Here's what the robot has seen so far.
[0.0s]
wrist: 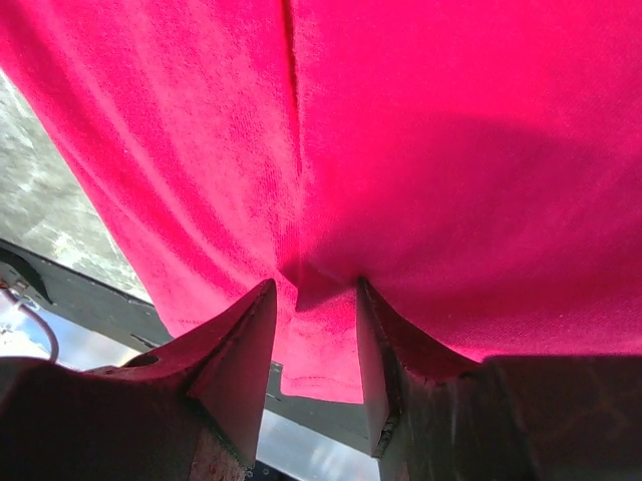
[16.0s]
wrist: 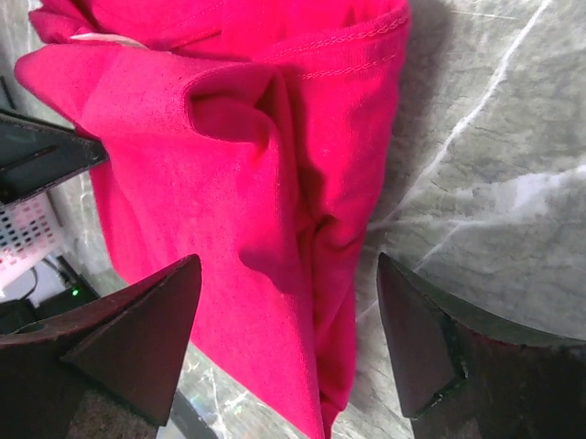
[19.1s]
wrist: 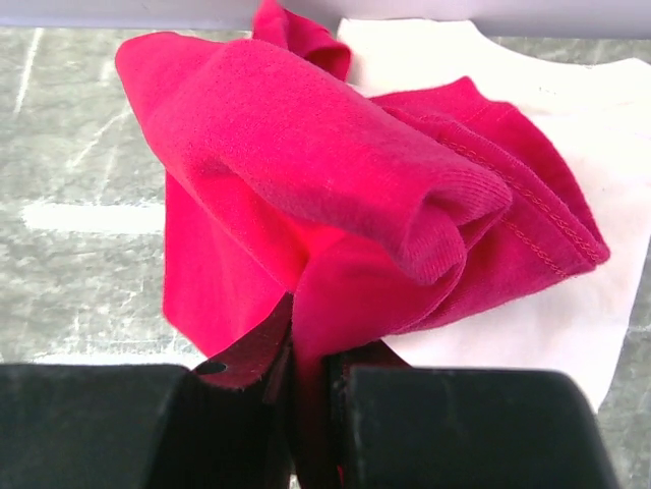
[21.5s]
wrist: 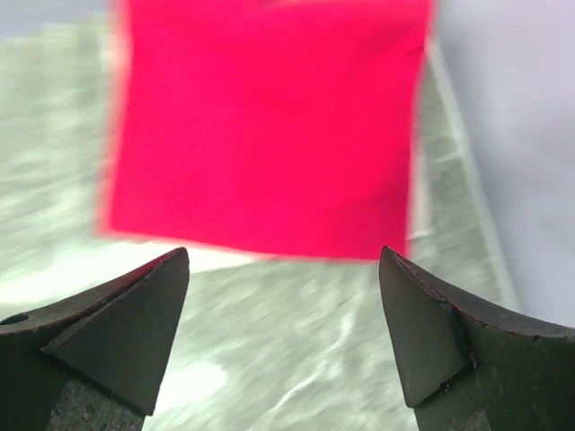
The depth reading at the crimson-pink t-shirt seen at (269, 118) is 11.5 inches.
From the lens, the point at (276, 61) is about 11.2 inches away.
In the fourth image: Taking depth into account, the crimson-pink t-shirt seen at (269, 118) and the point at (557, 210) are 9.7 inches apart.
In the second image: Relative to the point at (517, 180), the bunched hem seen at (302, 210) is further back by 1.1 inches.
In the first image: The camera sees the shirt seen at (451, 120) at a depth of 3.7 inches.
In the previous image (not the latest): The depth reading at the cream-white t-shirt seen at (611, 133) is 10.7 inches.
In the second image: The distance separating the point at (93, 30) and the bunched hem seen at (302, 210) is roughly 7.4 inches.
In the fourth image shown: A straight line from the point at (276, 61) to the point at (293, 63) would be 0.5 inches long.
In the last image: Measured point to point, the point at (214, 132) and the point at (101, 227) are 5.5 inches apart.
